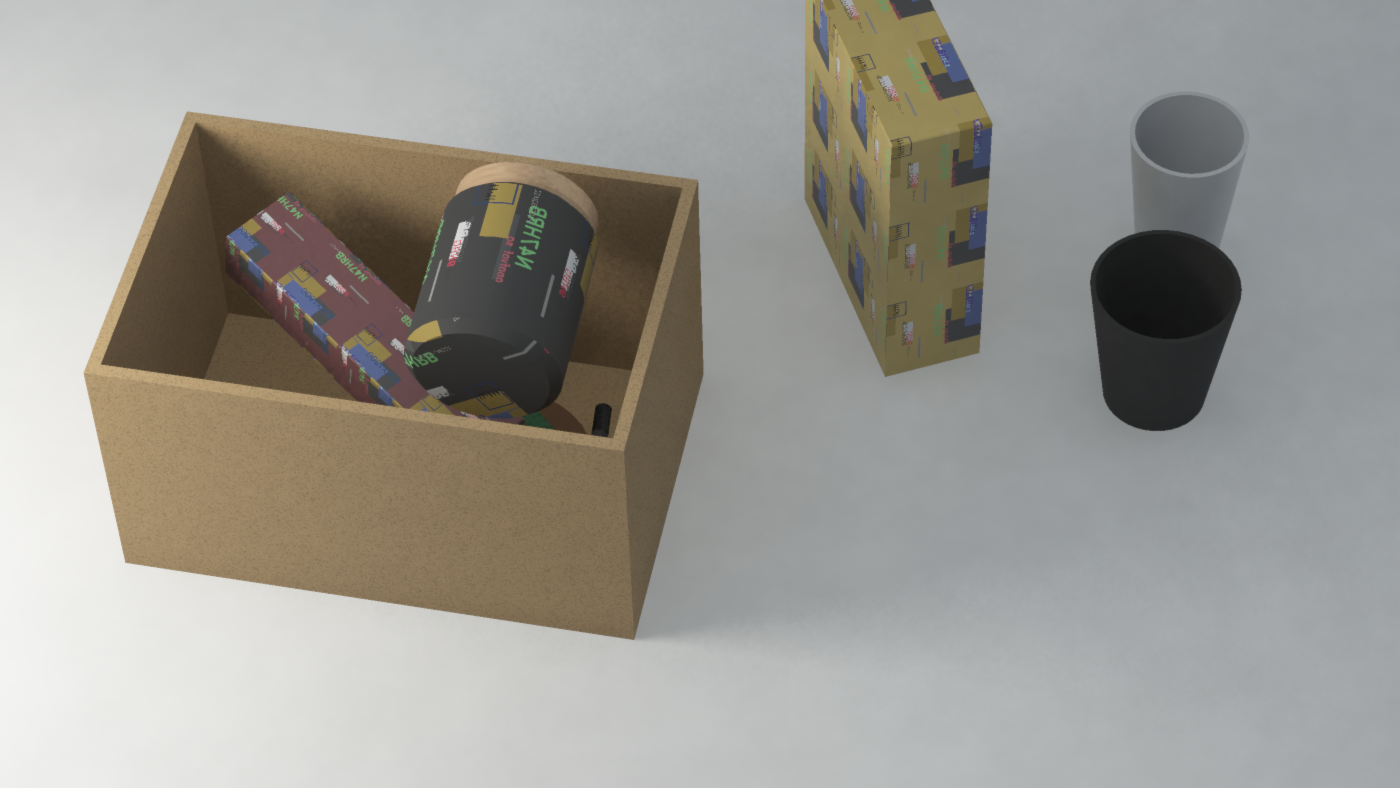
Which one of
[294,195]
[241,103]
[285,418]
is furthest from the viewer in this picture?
[241,103]

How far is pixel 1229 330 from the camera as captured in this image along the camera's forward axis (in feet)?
7.274

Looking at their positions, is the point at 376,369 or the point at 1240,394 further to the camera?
the point at 1240,394

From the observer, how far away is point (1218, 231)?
7.585ft

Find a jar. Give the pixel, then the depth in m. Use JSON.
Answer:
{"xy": [504, 291], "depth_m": 2.079}

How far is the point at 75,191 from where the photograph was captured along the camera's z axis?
2408 mm

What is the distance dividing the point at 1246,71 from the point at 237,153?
2.170ft

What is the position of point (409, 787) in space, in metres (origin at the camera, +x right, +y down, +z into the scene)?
(-0.160, 0.216, 2.116)

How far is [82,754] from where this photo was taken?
2135 mm

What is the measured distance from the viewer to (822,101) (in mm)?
2279

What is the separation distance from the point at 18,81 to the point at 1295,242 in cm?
81.7

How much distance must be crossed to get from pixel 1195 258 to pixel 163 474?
60.9cm

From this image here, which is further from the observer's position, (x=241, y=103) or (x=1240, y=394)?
(x=241, y=103)

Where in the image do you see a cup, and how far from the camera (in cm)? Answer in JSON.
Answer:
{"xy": [1186, 163], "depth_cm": 233.3}

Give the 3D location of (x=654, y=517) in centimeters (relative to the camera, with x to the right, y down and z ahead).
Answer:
(-2.6, 7.0, 218.8)

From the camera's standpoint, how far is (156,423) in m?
2.111

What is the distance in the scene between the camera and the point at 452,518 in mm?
2124

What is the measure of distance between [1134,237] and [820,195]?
21.1cm

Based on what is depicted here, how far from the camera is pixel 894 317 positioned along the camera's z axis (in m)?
2.258
